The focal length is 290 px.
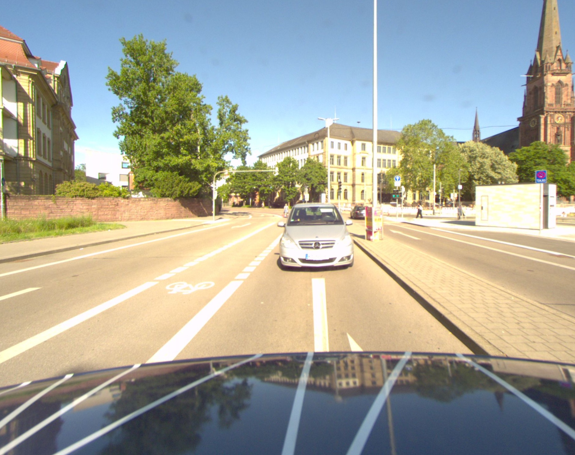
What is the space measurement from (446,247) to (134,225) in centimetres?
2221

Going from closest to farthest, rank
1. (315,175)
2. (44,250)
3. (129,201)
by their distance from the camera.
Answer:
1. (44,250)
2. (129,201)
3. (315,175)

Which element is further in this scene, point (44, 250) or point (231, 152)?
point (231, 152)

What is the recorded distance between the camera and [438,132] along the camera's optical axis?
61.0 meters

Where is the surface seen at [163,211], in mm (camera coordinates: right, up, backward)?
(-12595, 1814, -31094)

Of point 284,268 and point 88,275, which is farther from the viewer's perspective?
point 88,275

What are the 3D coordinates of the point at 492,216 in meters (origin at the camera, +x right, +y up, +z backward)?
(13.73, 0.73, -18.10)

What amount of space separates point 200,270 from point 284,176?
70948 mm

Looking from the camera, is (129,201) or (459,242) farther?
(129,201)

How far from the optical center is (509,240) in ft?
40.8

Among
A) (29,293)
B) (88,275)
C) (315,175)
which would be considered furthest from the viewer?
(315,175)

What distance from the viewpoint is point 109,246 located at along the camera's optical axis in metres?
13.9

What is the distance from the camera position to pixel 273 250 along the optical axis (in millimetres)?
10809

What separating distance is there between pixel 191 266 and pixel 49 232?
1262cm

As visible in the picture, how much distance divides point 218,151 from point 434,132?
50.1 metres

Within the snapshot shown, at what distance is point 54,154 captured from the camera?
137 ft

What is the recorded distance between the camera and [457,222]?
23120mm

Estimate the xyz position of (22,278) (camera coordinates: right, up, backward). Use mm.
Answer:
(-6597, -1241, -7995)

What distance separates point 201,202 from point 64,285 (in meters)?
31.0

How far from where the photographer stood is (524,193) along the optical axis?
16409 mm

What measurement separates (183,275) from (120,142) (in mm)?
34378

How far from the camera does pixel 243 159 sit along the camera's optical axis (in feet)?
119

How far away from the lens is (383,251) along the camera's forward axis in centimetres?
893
